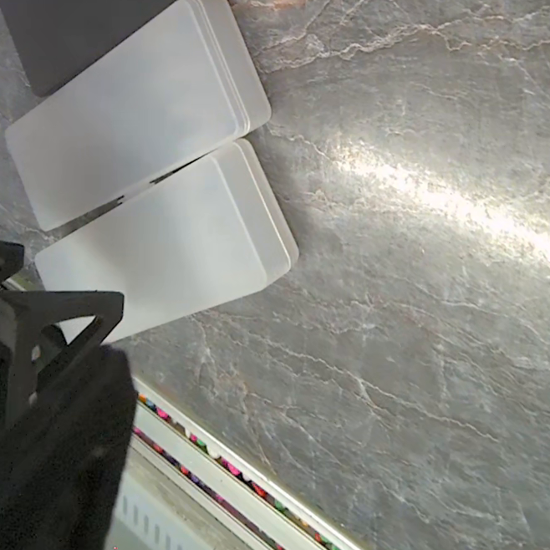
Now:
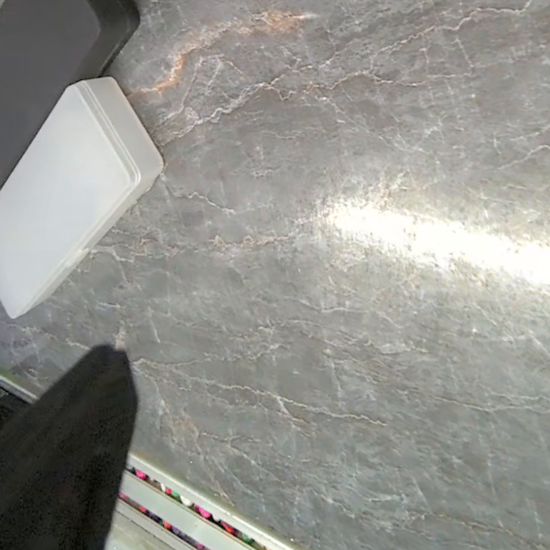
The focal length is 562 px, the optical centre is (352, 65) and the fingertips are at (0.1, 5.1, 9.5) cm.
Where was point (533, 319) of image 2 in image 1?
out of view
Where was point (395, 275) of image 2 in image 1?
out of view
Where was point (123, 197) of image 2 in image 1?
[223, 138]
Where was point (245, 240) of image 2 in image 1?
[357, 203]
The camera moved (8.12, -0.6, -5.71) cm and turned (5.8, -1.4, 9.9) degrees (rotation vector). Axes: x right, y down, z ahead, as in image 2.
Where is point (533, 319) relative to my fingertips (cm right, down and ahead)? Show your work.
Same point in image 1: out of view, so can't triangulate
Estimated depth ≈ 24.0 cm
Right of the camera ≈ 7.7 cm
Down from the camera ≈ 10.1 cm
Offset = (right, down, depth) − fingertips = (7.7, 10.1, 24.0) − (0.1, 5.1, 9.5) = (7.6, 5.0, 14.5) cm
Is that point where the fingertips would close? no
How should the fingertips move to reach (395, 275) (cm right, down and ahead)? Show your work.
Same point in image 1: out of view, so can't triangulate
Estimated depth ≈ 27.0 cm
Right of the camera ≈ 2.1 cm
Down from the camera ≈ 9.4 cm
Offset = (right, down, depth) − fingertips = (2.1, 9.4, 27.0) − (0.1, 5.1, 9.5) = (2.0, 4.3, 17.5) cm
Is that point where the fingertips would close? no
